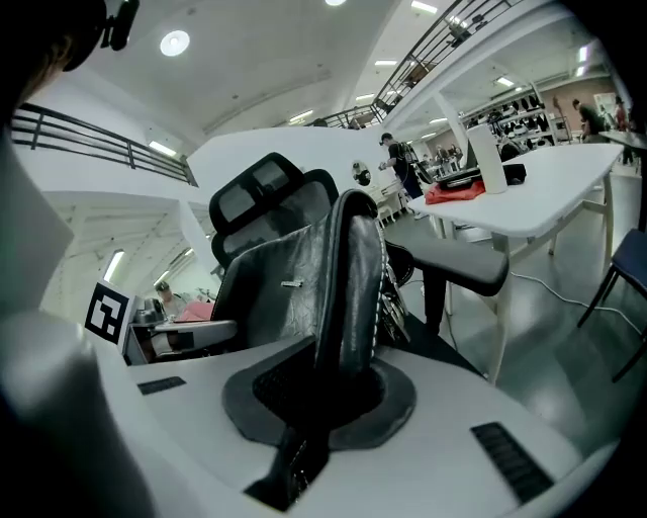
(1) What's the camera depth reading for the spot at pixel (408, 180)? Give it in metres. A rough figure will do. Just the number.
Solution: 2.2
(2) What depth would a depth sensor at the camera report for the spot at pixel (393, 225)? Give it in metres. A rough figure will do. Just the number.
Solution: 2.8
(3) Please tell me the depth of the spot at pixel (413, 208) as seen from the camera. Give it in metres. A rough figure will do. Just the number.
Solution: 0.5
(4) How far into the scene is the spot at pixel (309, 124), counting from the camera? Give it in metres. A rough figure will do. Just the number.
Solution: 3.8
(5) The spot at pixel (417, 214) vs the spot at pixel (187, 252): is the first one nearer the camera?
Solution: Yes
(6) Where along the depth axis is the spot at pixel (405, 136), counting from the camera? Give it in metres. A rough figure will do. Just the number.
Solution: 3.7
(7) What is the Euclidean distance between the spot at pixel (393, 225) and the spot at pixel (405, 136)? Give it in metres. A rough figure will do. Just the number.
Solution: 3.5
